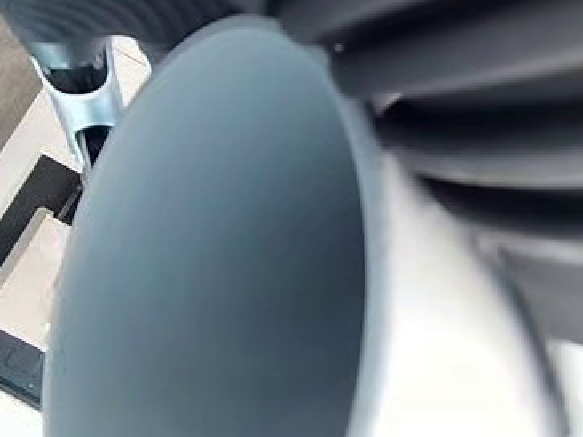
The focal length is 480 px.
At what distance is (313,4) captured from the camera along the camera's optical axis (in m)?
0.059

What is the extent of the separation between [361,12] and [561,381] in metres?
0.056

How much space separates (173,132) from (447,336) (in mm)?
71

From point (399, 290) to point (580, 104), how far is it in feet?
0.089

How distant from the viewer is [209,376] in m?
0.114

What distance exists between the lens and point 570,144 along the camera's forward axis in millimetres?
50

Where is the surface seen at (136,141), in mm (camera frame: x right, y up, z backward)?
(-35, 17, -107)

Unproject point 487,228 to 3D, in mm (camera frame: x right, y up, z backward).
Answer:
(24, -1, -61)

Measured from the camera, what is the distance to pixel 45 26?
4.12 inches

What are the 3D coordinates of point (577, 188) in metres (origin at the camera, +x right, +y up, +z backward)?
(0.032, 0.003, -0.054)

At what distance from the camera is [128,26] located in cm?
9.7

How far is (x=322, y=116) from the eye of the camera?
9.9cm

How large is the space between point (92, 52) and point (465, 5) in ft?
0.321

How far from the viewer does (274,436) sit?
11.0 cm

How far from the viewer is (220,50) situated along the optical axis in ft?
0.285

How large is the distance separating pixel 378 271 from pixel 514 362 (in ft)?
0.082

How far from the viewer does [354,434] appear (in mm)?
54

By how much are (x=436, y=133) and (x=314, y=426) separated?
0.079 m
